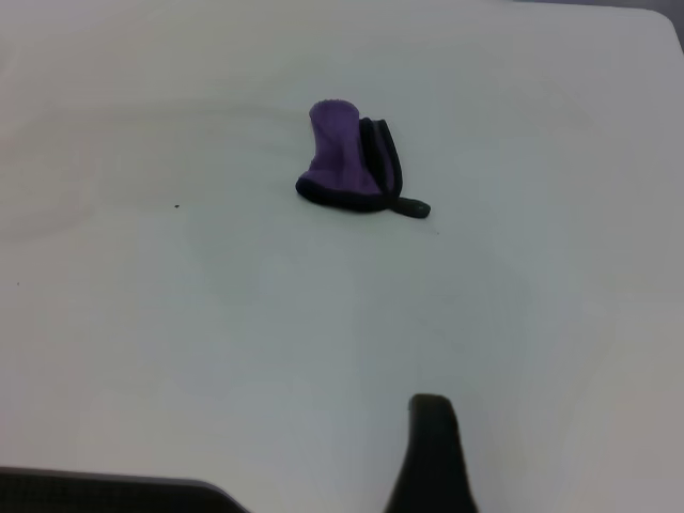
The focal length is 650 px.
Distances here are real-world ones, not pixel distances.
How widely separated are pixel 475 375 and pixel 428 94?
31.4 cm

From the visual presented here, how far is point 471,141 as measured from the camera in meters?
0.641

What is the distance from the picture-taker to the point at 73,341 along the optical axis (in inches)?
20.41

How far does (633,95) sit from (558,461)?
15.98 inches

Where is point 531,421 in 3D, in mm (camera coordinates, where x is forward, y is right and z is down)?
(486, 145, 119)

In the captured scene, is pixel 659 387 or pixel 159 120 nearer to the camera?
pixel 659 387

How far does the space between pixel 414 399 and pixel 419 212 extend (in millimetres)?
182

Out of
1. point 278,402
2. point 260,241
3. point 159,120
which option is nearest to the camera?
point 278,402

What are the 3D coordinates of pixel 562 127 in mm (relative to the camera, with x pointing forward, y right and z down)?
(653, 226, -134)

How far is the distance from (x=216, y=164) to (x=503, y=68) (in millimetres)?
324

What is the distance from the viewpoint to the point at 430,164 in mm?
625

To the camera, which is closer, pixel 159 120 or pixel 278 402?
pixel 278 402

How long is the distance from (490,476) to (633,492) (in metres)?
0.099

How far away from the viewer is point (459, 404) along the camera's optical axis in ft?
1.618

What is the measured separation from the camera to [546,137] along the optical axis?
0.646m

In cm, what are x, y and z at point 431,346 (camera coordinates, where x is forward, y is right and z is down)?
(51.8, 7.6, 6.8)

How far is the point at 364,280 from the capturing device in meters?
0.552

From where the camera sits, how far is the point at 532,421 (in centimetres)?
48.6

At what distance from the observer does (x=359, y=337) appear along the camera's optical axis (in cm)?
52.3

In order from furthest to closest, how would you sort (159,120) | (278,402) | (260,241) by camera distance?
(159,120) > (260,241) > (278,402)

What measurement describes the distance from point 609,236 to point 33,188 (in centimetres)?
52.2

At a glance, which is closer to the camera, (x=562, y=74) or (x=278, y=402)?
(x=278, y=402)

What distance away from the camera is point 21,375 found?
1.650 ft
